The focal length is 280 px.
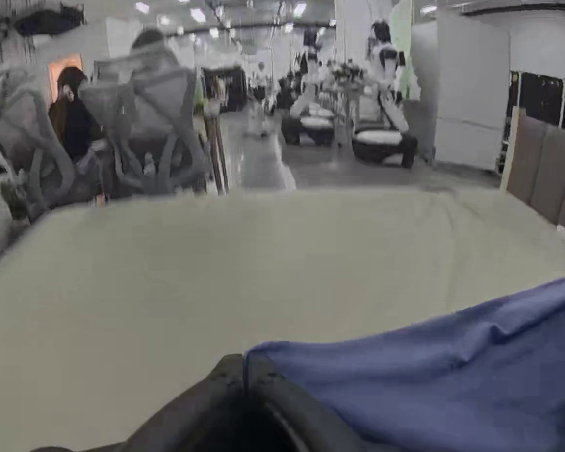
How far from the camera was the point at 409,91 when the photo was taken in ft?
9.956

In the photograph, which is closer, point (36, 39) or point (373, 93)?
point (373, 93)

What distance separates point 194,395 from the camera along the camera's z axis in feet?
0.253

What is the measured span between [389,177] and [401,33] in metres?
2.178

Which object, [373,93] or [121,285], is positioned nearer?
[121,285]

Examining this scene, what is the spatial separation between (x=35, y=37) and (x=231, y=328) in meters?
8.167

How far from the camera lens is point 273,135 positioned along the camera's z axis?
13.878 feet

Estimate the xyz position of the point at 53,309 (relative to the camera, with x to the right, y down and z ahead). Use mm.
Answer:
(-467, 171, 425)

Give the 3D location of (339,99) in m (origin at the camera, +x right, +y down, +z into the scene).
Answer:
(0.853, -1.818, 3.749)

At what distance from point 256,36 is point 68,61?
462.3 cm

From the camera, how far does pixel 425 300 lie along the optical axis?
1.575 feet

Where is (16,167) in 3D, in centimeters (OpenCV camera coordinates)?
(-128.0, -31.4, 92.3)

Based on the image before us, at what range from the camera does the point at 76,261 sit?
1.907 feet

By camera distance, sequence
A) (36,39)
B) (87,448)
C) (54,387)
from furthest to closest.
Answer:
(36,39) > (54,387) > (87,448)

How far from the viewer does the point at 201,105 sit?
1429 millimetres

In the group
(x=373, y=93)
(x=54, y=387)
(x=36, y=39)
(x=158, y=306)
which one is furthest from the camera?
(x=36, y=39)

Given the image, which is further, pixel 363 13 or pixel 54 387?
pixel 363 13

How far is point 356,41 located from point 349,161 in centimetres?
344.3

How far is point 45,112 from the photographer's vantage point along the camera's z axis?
84.8cm

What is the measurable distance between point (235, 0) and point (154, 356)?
25.837ft

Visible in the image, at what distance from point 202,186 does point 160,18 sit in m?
7.041

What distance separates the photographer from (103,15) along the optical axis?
4.466 meters

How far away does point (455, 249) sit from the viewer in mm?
627
